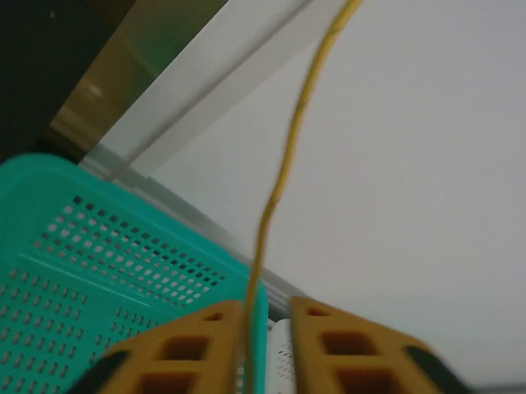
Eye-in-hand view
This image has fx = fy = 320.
Input: left shift needed to align gripper with the teal basket at (99,268)?
Output: Yes.
Input: how far do the fingers have to go forward to get to the teal basket at (99,268)
[centimetres]
Output: 17.4
Input: How far are you from the white basket at (280,375)? Measure from the fingertips. [centimetres]
Output: 39.5
